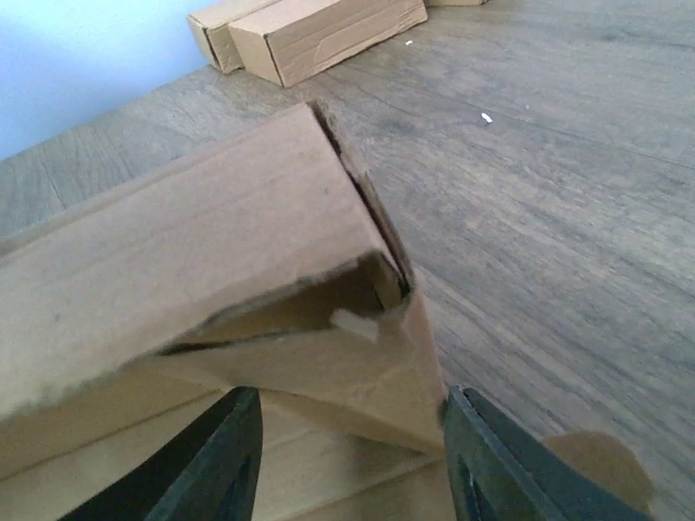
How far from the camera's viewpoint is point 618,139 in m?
0.247

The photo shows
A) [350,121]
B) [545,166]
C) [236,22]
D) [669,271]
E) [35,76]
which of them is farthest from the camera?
[35,76]

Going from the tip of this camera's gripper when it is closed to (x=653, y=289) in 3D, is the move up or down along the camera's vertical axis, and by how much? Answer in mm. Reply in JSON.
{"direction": "up", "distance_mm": 22}

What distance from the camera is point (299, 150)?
75mm

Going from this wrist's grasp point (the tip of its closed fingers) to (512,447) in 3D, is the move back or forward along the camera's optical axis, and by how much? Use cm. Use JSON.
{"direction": "back", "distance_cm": 2.9}

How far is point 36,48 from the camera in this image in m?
0.478

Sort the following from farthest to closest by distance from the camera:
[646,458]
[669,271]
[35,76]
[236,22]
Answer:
[35,76]
[236,22]
[669,271]
[646,458]

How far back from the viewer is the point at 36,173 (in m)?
0.417

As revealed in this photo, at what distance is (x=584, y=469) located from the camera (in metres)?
0.132

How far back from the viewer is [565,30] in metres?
0.365

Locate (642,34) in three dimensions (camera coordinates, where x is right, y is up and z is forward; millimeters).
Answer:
(233, 178, 329)

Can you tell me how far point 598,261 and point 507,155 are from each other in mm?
96

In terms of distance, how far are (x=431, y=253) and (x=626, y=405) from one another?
10.4 cm

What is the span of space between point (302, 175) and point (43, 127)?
23.41 inches

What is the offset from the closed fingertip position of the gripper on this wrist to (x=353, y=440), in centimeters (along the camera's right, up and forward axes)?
(0.1, -3.1, 5.8)

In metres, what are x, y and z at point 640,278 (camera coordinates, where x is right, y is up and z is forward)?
(0.126, -0.008, 0.179)

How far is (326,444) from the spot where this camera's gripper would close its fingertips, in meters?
0.071

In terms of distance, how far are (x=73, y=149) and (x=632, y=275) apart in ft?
1.637

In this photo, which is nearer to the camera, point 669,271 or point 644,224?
point 669,271

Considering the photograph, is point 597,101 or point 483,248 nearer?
point 483,248

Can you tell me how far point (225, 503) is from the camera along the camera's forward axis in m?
0.078

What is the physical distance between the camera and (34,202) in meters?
0.370

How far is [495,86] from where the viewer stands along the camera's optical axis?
325mm

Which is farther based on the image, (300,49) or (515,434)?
(300,49)

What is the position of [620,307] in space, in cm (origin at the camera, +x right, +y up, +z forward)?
(11.2, -1.9, 17.2)

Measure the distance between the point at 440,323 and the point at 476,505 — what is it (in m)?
0.109

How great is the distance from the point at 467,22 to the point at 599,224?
320 millimetres
